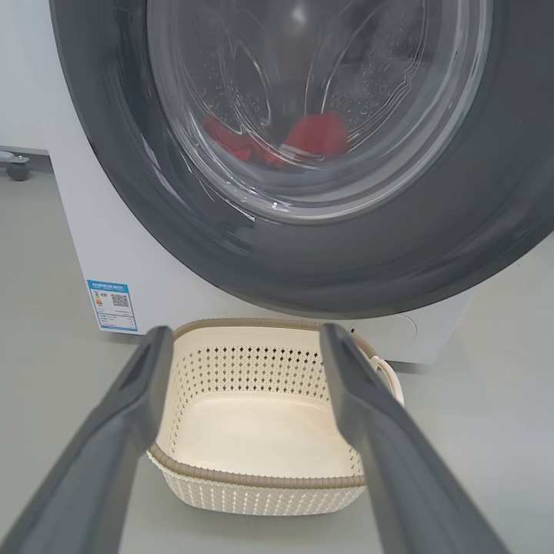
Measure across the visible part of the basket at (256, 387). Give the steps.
Actual size ≈ 22.4 cm
Endpoints: (256, 319), (256, 514)
Apparent size = 514 - 319 = 195 px
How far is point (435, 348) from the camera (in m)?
0.587
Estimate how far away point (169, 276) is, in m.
0.532
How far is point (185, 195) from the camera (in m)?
0.418
